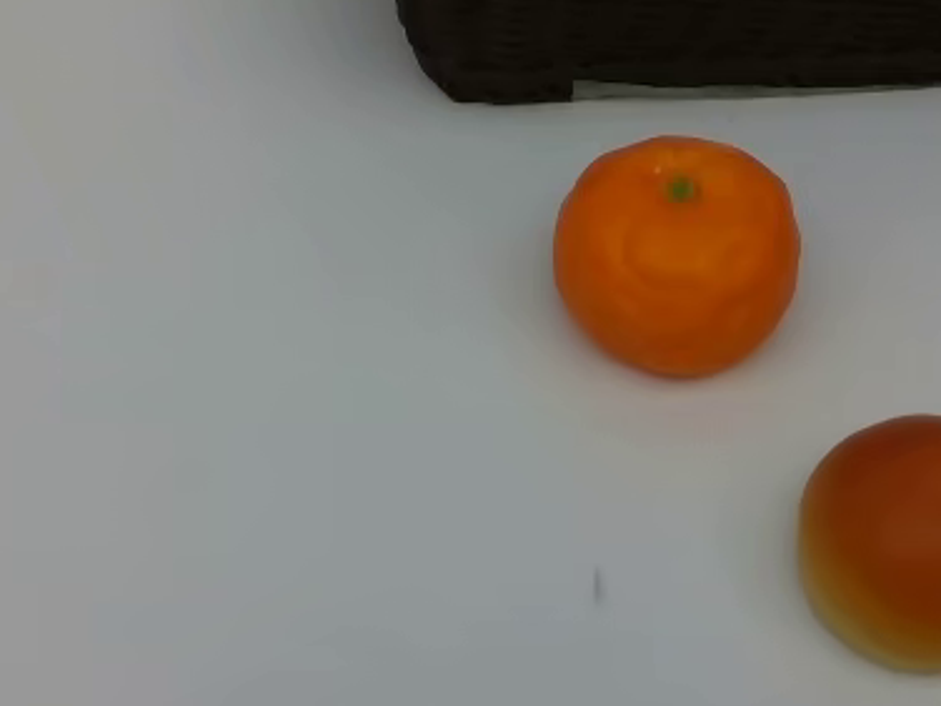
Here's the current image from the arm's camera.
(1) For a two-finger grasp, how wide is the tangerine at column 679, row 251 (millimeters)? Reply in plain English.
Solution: The width across the tangerine at column 679, row 251 works out to 68 mm.
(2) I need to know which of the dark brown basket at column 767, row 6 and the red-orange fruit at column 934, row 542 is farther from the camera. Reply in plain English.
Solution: Of the dark brown basket at column 767, row 6 and the red-orange fruit at column 934, row 542, the one farther from the camera is the dark brown basket.
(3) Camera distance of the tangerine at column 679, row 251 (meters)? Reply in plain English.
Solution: Measured from the camera, the tangerine at column 679, row 251 is 0.412 m away.
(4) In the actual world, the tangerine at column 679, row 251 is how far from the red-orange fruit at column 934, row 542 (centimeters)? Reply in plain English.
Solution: The estimated distance from the red-orange fruit at column 934, row 542 to the tangerine at column 679, row 251 is 10.7 cm.
